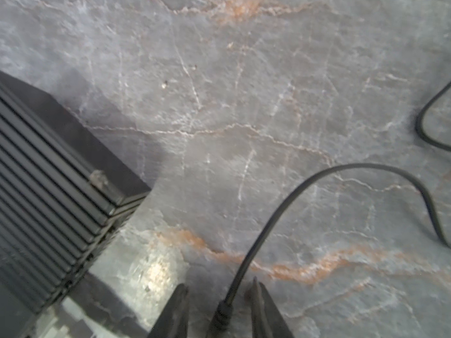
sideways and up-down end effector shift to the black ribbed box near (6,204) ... left 0.074 metres, up 0.043 metres
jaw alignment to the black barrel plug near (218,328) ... right 0.001 metres, down 0.014 metres
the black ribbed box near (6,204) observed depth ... 0.077 metres
